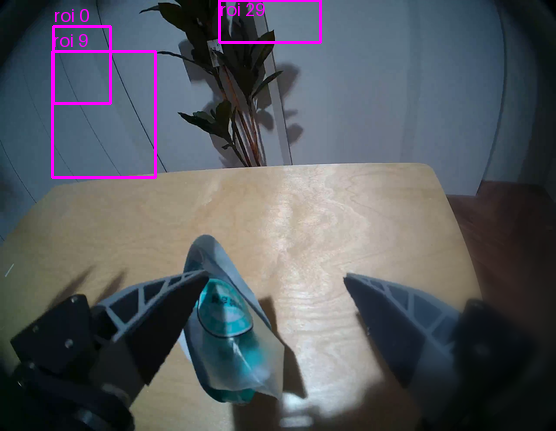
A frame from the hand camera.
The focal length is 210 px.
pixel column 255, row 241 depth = 248mm
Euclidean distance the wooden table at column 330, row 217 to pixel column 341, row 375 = 161mm
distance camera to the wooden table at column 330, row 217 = 250mm
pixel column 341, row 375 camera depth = 133mm
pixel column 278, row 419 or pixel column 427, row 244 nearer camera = pixel column 278, row 419
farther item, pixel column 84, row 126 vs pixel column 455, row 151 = pixel column 84, row 126
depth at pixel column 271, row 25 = 1067mm
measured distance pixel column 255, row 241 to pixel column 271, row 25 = 1393mm
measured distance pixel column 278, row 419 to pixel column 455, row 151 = 1501mm
